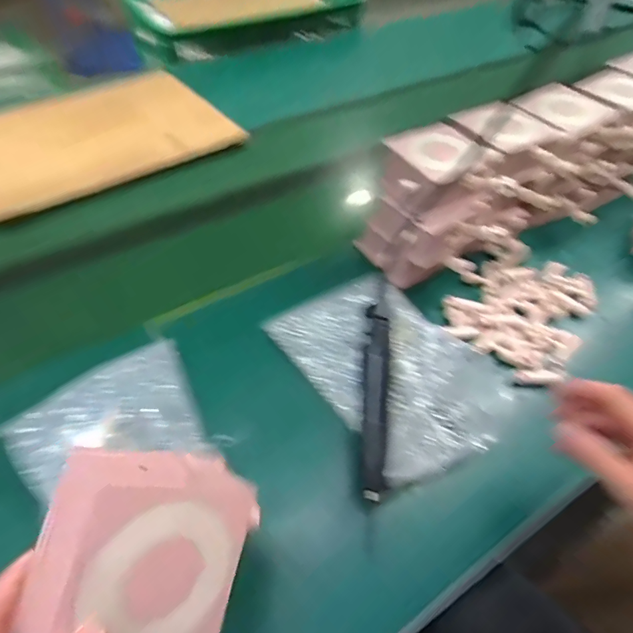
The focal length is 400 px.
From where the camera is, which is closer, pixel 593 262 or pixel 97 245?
pixel 593 262

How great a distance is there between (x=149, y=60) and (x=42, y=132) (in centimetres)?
73.9

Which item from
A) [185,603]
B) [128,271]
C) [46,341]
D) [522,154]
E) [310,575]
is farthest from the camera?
[128,271]

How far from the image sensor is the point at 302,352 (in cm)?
50.2

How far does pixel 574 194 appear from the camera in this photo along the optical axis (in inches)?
24.33

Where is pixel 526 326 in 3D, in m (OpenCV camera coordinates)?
(0.277, 0.014, 0.530)

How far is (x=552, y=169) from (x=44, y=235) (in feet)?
2.898

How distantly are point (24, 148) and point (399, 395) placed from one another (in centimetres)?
81.8

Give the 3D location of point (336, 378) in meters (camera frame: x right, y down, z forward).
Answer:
(0.023, 0.073, 0.476)

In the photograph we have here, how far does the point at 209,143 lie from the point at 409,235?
526 millimetres

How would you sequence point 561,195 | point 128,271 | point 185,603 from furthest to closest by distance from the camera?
point 128,271 > point 561,195 > point 185,603

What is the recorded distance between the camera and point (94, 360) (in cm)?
83.8

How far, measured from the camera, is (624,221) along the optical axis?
2.146 feet

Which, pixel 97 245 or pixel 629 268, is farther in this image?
pixel 97 245

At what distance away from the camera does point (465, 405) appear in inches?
18.40

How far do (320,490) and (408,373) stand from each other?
171 millimetres

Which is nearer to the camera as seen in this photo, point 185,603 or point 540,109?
point 185,603

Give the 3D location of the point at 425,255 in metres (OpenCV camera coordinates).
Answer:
(0.142, -0.080, 0.527)

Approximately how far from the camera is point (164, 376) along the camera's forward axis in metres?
0.455

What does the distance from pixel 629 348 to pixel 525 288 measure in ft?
1.011

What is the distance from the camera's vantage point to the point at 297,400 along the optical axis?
49.6cm

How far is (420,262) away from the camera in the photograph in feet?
1.764

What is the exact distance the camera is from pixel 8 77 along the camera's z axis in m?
1.774
